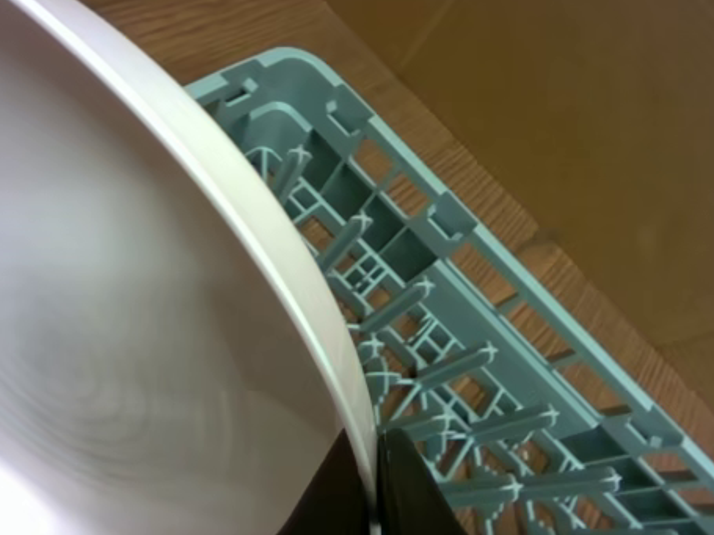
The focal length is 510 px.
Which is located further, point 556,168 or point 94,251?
point 556,168

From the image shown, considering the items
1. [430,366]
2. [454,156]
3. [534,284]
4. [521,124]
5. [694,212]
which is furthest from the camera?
[454,156]

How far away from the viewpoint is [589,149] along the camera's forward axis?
1.440ft

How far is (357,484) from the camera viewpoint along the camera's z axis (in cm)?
7.2

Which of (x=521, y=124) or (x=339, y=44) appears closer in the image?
(x=521, y=124)

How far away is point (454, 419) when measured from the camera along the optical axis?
34.8 cm

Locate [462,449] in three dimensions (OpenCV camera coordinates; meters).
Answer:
(0.072, 0.124, 0.344)

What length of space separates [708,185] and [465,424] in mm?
272

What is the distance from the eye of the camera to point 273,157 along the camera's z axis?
15.02 inches

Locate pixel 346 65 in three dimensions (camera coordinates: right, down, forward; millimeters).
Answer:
(-10, -199, 500)

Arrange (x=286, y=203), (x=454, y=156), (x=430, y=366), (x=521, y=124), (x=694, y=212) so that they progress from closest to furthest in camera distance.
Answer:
1. (x=430, y=366)
2. (x=286, y=203)
3. (x=694, y=212)
4. (x=521, y=124)
5. (x=454, y=156)

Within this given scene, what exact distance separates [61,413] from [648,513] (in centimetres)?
39.2

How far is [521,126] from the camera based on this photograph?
468 millimetres

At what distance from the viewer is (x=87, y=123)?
0.083 metres

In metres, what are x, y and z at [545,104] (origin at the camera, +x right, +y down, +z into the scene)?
(0.166, -0.144, 0.443)

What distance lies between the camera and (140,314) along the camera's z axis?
4.25 inches

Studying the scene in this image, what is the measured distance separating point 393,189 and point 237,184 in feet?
0.935

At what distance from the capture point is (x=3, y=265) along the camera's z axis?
111 millimetres

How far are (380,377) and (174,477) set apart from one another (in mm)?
205

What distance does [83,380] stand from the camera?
125 millimetres

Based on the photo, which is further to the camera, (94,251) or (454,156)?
(454,156)

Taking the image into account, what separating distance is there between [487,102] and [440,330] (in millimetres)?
234

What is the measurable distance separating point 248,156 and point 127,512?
283 millimetres
